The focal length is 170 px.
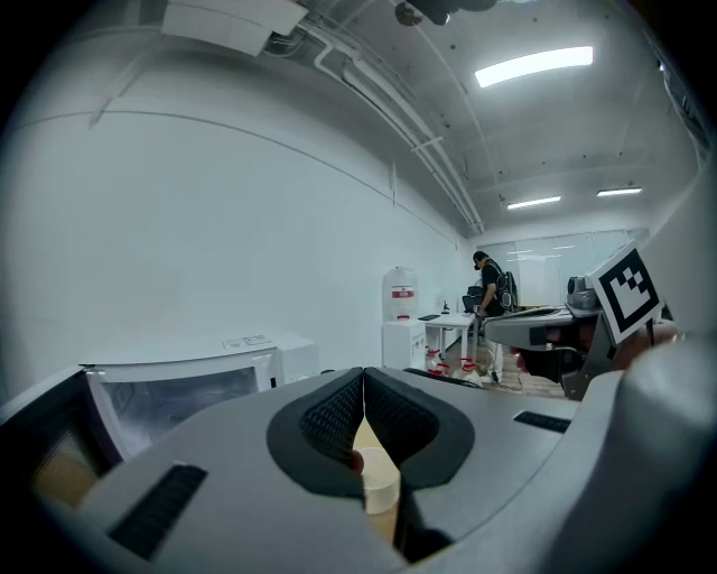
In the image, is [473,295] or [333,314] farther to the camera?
[473,295]

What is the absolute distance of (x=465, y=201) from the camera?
2683mm

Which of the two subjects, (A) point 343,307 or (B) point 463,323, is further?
(B) point 463,323

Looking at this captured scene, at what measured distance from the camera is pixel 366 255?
4.621 feet

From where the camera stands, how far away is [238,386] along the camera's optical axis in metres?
0.409

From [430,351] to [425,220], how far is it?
182.6cm

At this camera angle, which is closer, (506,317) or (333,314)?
(506,317)

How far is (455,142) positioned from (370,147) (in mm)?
2032

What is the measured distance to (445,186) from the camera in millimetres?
2230

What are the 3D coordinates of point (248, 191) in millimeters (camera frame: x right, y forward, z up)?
(-623, 767, 528)

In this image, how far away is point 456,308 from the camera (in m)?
3.150

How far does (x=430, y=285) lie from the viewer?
7.502ft

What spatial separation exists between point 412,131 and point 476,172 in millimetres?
2582

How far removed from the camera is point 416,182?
2.283m

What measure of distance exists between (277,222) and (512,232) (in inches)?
207.10

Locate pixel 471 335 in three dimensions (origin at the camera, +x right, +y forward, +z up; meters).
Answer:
(2.296, 3.066, -1.034)

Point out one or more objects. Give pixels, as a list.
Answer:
- person (489, 290)
- cup (380, 484)

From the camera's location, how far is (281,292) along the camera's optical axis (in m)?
0.898
